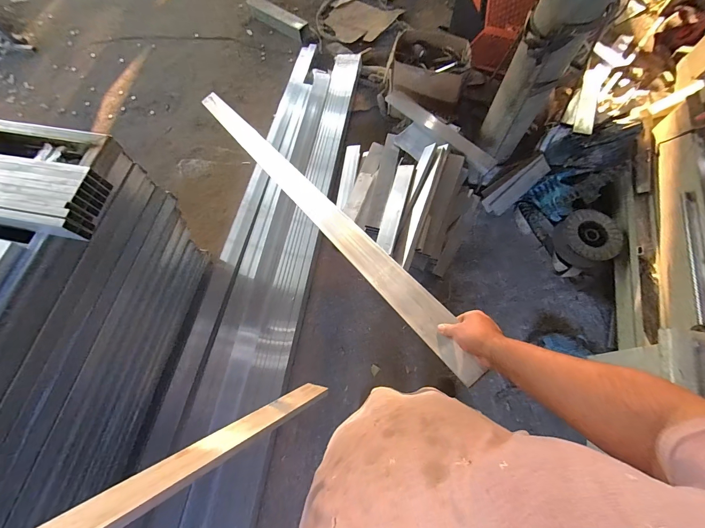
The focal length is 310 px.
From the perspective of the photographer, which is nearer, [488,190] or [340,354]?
[340,354]

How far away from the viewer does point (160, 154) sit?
172.6 cm

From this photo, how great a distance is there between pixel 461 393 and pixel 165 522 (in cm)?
124.1

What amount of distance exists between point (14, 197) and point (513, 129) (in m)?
1.69

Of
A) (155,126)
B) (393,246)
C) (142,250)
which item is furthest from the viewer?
(155,126)

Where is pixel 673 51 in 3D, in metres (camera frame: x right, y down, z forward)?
(1.720, -1.142, 1.686)

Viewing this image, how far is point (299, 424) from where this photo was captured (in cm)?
132.1

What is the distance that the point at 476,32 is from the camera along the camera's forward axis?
1646 millimetres

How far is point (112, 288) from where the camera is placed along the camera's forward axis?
98.4 cm

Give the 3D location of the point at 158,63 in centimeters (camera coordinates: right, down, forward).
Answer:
(-125.8, -130.3, 204.2)

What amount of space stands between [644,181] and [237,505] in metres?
2.14

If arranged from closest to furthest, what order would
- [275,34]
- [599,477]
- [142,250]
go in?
[599,477]
[142,250]
[275,34]

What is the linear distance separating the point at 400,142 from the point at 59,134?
4.170ft

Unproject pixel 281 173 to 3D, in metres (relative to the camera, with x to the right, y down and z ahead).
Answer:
(-0.234, -0.299, 1.033)

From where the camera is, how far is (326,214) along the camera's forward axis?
0.88m

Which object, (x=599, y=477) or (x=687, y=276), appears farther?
(x=687, y=276)

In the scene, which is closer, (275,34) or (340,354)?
(340,354)

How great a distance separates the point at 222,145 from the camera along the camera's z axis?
5.873ft

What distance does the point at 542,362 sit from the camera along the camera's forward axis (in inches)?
17.47

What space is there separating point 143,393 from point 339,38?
224.1 cm

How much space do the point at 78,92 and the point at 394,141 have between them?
1987 mm

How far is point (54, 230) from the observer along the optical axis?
0.78m

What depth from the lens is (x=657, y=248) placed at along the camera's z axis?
1.27 metres
